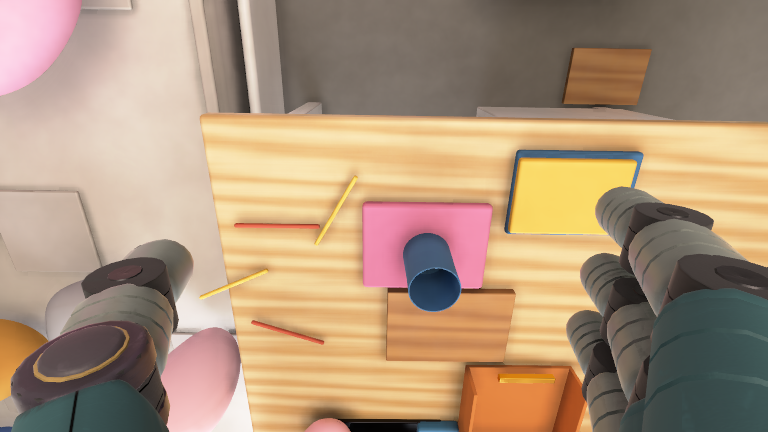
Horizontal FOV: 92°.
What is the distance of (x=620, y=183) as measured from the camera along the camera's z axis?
0.64 m

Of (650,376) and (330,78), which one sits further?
(330,78)

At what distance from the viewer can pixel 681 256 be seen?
0.377ft

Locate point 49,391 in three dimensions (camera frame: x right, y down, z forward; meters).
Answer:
(-0.091, 0.048, 0.101)

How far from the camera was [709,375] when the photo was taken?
6.8cm

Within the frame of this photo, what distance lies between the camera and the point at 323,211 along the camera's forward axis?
0.70 meters

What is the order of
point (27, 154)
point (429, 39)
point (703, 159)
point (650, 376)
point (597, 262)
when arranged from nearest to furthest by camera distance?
point (650, 376) → point (597, 262) → point (703, 159) → point (27, 154) → point (429, 39)

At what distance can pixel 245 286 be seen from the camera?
2.498 feet

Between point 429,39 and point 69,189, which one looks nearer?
point 69,189

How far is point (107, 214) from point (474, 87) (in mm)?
1181

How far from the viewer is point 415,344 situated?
0.80 metres

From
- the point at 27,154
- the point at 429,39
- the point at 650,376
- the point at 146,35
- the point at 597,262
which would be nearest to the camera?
the point at 650,376

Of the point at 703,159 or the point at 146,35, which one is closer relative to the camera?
the point at 703,159

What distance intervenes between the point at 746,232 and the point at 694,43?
0.88m

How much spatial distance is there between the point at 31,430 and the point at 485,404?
3.064ft

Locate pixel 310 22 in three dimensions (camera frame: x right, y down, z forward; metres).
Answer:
(-0.241, -0.635, 1.216)

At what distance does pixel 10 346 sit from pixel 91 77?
2.279ft

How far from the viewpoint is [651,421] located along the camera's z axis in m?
0.07

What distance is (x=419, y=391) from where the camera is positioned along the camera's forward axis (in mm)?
876

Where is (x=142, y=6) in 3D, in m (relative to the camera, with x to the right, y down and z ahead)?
(-0.517, -0.449, 0.794)

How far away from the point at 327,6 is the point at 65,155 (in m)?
0.85

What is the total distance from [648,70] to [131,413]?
5.342 feet

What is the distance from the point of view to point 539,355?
2.740ft
